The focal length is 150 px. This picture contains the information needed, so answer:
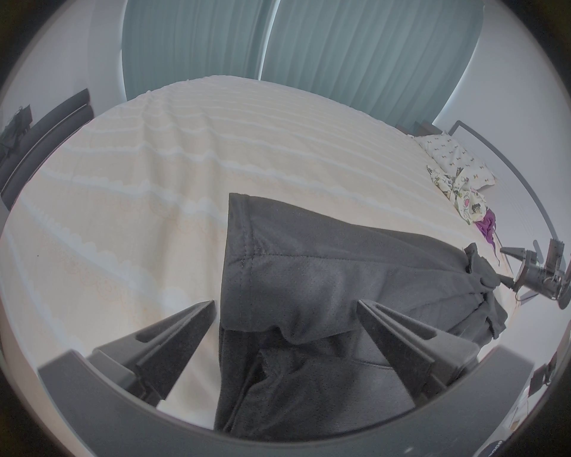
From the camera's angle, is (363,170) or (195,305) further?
(363,170)

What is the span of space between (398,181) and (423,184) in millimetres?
159

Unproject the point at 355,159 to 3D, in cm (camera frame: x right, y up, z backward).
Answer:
(13.9, 13.5, -27.2)

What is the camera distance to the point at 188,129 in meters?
0.199

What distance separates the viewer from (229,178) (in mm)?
153

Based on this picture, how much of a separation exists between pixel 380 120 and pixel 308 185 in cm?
170.4

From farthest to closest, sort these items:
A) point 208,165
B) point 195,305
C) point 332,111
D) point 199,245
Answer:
point 332,111
point 208,165
point 199,245
point 195,305

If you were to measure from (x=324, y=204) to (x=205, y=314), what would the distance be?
5.93 inches

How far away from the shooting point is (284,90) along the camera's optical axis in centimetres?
62.9

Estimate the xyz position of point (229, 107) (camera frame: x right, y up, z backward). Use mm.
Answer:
(-133, 290, -299)

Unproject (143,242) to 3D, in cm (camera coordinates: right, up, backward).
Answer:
(-10.7, -1.1, -9.1)

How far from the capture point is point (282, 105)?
39.8 centimetres

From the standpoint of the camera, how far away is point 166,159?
14.7cm

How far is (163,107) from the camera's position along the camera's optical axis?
24.8 cm

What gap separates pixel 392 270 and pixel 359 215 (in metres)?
0.075

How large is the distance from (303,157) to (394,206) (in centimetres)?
16.4

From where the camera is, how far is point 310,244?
0.116m

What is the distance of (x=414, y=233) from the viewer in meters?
0.190

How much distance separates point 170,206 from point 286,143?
0.654ft

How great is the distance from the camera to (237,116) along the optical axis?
0.885 ft

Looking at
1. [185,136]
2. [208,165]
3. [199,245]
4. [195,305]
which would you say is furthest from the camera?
[185,136]

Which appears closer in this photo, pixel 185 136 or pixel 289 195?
pixel 289 195

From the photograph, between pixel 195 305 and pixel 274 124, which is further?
pixel 274 124
